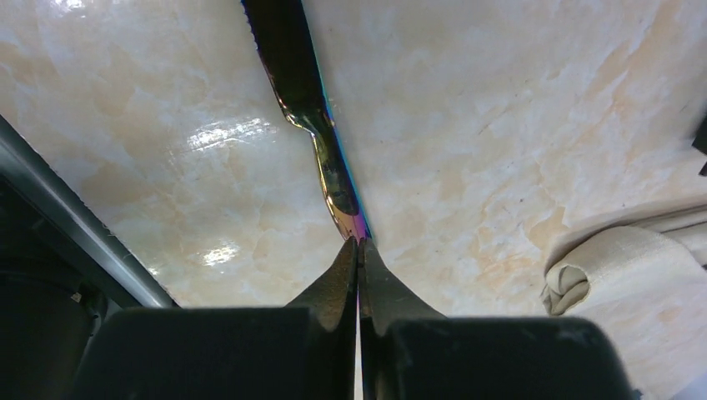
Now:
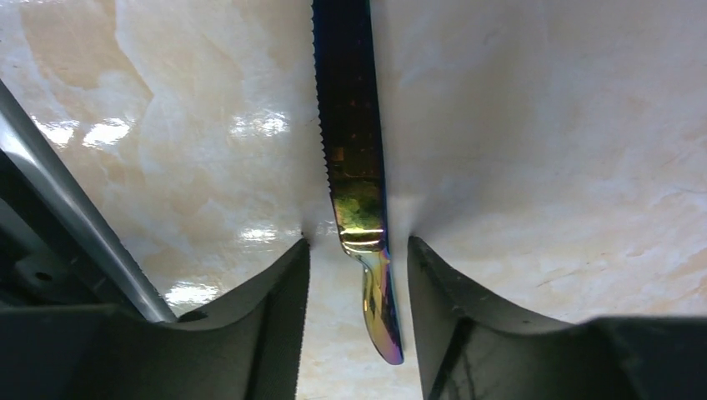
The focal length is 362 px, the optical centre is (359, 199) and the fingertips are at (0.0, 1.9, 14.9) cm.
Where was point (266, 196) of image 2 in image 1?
[194, 70]
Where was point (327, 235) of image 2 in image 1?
[266, 110]
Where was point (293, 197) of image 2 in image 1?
[222, 68]
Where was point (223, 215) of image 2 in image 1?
[155, 106]
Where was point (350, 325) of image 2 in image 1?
[315, 224]
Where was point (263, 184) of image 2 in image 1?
[187, 55]
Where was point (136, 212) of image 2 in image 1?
[59, 121]
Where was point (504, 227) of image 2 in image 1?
[432, 65]
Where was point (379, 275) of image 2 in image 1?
[327, 142]
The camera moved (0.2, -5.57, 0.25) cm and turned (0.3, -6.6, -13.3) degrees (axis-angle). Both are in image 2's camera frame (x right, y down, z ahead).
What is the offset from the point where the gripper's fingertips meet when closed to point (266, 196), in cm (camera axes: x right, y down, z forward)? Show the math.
Match in image 1: (194, 70)
Lens distortion: small
Without the rotation = (194, 70) rotated by (-0.3, 6.6, 13.3) degrees = (274, 49)
Shift in y = 49 - 196 = -147 px
Pixels from centre = 49 - 199 = -150 px
Depth = (focal length * move down - pixels from centre * move ahead) / shift = (362 * (-5.57) - (-150) * 0.25) / (-147) = (-2016.34 - (-37.5)) / (-147) = -1978.84 / (-147) = 13.5 cm
Right of the camera = (x - centre x) * depth / focal length = (266 - 359) * 13.5 / 362 = -3.5 cm
Down from the camera = (y - centre y) * depth / focal length = (196 - 199) * 13.5 / 362 = -0.1 cm
From the fingertips = (right, down, depth) - fingertips = (-3.5, -0.1, 13.5) - (0.0, 1.9, 14.9) = (-3.5, -2.0, -1.4) cm
Between the fingers? no
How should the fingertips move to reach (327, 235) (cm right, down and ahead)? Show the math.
Match in image 1: (266, 110)
Lens distortion: small
Without the rotation = (266, 110) rotated by (-0.3, 6.6, 13.3) degrees = (331, 100)
Shift in y = 100 - 235 = -135 px
Pixels from centre = 100 - 199 = -99 px
Depth = (focal length * move down - pixels from centre * move ahead) / shift = (362 * (-5.57) - (-99) * 0.25) / (-135) = (-2016.34 - (-24.75)) / (-135) = -1991.59 / (-135) = 14.8 cm
Right of the camera = (x - centre x) * depth / focal length = (327 - 359) * 14.8 / 362 = -1.3 cm
Down from the camera = (y - centre y) * depth / focal length = (235 - 199) * 14.8 / 362 = 1.5 cm
From the fingertips = (right, down, depth) - fingertips = (-1.3, 1.5, 14.8) - (0.0, 1.9, 14.9) = (-1.3, -0.4, -0.1) cm
Between the fingers? yes
